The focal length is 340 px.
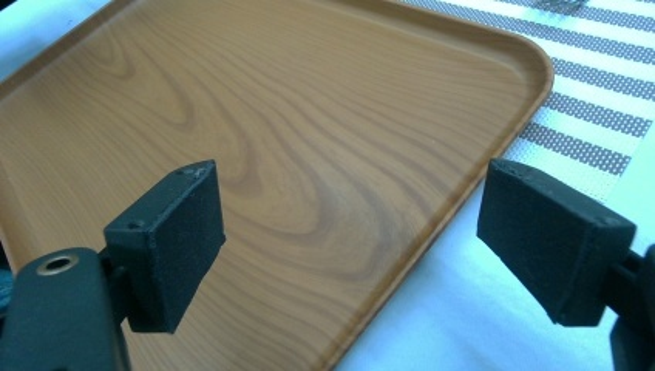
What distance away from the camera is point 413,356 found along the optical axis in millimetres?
124

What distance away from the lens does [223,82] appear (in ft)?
0.763

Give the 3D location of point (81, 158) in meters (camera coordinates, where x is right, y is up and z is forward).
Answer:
(-0.170, 0.019, 0.231)

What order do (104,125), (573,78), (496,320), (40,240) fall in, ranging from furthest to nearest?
1. (104,125)
2. (40,240)
3. (573,78)
4. (496,320)

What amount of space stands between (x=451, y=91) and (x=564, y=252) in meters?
0.123

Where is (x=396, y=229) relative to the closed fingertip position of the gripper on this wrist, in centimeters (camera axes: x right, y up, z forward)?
(2.2, -1.3, 3.6)

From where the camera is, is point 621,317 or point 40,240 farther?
point 40,240

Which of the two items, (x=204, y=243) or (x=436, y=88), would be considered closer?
(x=204, y=243)

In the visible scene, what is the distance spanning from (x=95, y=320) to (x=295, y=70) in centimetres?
19.3

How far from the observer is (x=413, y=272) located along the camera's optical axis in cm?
14.0

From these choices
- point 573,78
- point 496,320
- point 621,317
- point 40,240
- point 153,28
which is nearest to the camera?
point 621,317

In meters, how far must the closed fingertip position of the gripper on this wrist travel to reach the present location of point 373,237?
0.042

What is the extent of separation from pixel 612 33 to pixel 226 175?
22.1 cm

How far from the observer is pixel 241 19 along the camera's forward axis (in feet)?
0.880

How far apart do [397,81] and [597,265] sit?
145 millimetres

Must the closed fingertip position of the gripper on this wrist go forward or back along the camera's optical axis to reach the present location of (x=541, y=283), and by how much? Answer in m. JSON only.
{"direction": "back", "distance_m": 0.030}

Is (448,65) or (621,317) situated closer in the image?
(621,317)

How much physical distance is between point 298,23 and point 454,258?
0.645 feet

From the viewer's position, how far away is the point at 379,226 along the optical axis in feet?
0.494

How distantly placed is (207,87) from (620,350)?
24.2 centimetres

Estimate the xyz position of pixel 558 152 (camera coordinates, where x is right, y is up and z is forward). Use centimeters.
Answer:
(10.5, 1.5, 15.1)

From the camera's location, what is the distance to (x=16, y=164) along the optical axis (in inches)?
9.76

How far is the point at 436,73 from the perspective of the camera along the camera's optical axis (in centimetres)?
18.7

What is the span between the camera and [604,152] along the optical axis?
0.146m

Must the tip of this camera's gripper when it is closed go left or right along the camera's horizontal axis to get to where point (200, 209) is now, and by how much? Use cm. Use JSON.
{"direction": "left", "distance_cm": 4.2}

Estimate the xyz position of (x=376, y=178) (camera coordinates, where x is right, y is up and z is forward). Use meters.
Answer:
(0.024, 0.003, 0.163)

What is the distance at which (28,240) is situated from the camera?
8.02 inches
